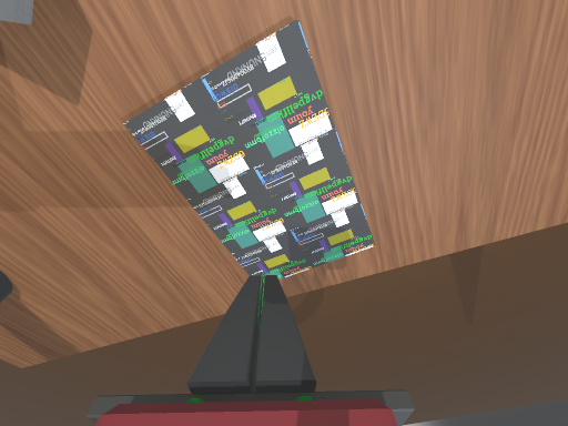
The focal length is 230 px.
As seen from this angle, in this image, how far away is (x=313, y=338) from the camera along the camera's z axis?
194.2 centimetres

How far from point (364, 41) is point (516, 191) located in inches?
9.03

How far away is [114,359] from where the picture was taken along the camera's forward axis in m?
2.02

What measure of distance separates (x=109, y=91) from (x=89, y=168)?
7.8 centimetres

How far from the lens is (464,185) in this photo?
244 mm

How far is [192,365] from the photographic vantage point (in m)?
2.12

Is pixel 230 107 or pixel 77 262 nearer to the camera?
pixel 230 107

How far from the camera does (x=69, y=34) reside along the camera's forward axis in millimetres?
166

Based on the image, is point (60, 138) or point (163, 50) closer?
point (163, 50)

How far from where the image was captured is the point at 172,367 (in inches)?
83.84

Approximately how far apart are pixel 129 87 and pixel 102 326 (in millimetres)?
360

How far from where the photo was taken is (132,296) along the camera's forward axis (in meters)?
0.32

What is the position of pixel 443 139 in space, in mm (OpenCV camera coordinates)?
(148, -68, 216)

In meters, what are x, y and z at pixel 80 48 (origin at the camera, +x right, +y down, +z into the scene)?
(-0.148, -0.120, 0.170)

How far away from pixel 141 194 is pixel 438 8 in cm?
29.3

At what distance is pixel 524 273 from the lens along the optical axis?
5.182 feet

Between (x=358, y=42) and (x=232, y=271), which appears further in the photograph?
(x=232, y=271)

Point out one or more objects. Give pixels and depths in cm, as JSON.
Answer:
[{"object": "book", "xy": [261, 159], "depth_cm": 20.8}]
